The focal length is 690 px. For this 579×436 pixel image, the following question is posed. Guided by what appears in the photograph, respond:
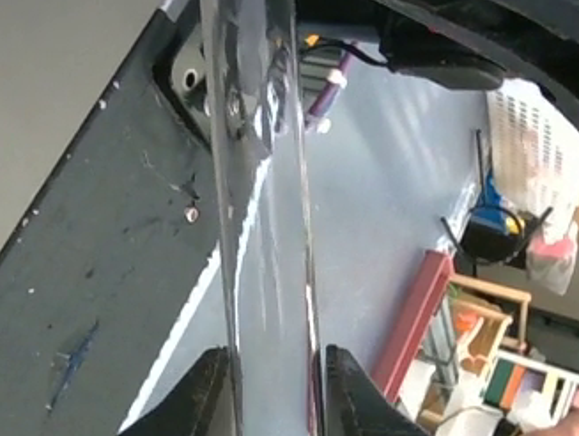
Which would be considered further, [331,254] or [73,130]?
[331,254]

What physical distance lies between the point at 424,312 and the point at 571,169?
0.284 meters

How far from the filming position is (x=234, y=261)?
12.8cm

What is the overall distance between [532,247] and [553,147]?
3460 millimetres

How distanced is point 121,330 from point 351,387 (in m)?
0.215

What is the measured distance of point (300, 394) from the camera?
125mm

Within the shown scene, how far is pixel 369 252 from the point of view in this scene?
576 mm

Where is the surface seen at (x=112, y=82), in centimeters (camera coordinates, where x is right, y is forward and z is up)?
(-6.9, 27.4, 5.3)

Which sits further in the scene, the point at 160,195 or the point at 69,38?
the point at 160,195

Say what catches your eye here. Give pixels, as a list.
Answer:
- slim clear glass tube (266, 291)

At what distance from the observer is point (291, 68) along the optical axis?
130 millimetres

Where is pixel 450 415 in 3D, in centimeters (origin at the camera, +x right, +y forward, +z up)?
(21.2, 89.8, -26.1)

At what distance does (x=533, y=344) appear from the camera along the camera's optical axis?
420.3cm

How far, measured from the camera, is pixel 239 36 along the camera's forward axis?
4.99 inches

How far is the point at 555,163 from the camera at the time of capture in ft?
2.614

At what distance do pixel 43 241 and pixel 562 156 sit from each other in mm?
654

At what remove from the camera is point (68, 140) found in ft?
0.856

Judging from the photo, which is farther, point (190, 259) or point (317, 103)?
point (317, 103)
